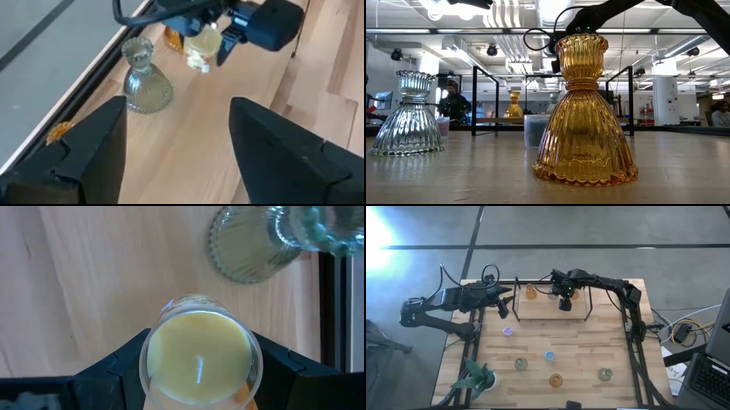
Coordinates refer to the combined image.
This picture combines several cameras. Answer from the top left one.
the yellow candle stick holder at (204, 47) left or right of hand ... Right
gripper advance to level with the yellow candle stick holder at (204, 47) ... 29.9 centimeters
